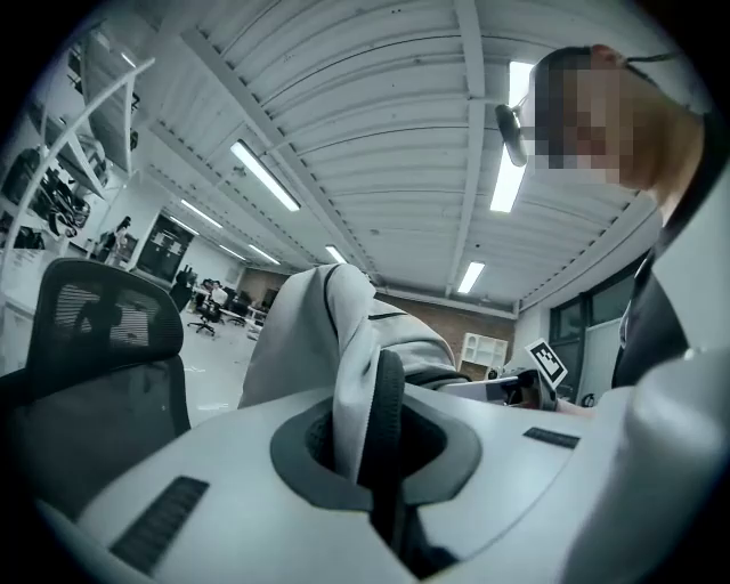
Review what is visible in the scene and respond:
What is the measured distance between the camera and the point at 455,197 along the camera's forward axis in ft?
5.759

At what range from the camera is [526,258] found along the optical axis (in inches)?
83.05

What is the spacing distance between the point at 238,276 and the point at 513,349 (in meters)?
8.318

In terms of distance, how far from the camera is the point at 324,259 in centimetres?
490.7

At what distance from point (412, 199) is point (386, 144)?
775 mm

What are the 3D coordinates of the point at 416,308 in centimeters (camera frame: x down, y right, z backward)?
(40.6, 130.0, -444.2)

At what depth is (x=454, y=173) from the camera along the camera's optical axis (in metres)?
1.476

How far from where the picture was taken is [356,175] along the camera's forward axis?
1893 millimetres

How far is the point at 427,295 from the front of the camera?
4270 mm

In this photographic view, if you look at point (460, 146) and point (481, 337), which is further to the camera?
point (481, 337)

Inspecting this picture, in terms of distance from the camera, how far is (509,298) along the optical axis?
11.292ft

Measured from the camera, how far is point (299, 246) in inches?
175.00

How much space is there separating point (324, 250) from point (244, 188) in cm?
232.8

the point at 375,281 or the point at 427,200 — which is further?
the point at 375,281

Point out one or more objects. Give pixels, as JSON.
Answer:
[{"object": "black-edged strap", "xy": [371, 429]}]

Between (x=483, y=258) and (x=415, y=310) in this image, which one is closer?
(x=483, y=258)

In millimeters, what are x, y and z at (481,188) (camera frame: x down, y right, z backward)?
(-1142, 1243, -1502)

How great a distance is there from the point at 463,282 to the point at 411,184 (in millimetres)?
1902
